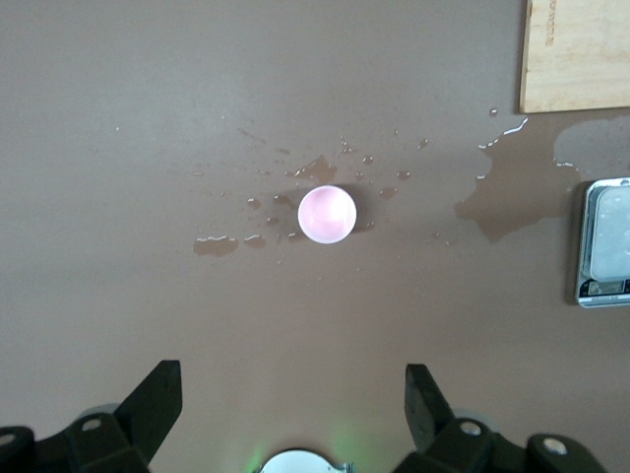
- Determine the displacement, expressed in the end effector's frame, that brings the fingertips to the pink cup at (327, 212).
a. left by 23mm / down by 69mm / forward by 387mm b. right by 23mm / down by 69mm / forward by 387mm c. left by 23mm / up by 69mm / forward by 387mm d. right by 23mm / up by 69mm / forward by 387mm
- d
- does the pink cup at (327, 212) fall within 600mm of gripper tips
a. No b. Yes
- b
